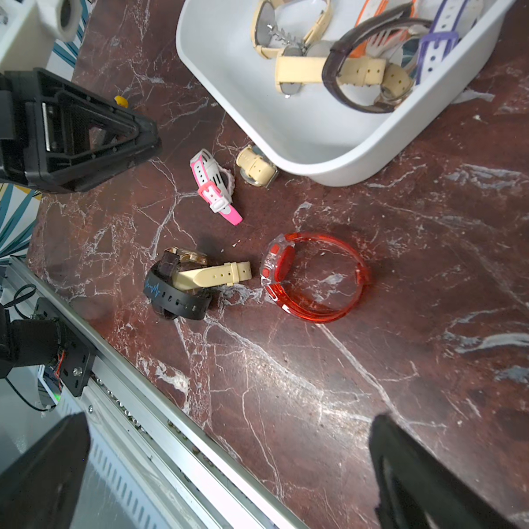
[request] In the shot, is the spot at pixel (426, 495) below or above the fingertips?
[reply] Below.
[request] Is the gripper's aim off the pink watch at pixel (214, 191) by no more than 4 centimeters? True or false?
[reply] True.
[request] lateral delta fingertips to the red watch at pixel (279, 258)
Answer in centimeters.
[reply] 4.1 centimeters right.
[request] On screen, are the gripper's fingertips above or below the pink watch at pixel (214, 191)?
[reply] Below.
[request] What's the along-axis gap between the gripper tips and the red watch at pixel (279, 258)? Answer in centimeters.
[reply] Roughly 14.2 centimeters.
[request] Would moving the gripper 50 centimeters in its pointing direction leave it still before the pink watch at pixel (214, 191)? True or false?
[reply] False.
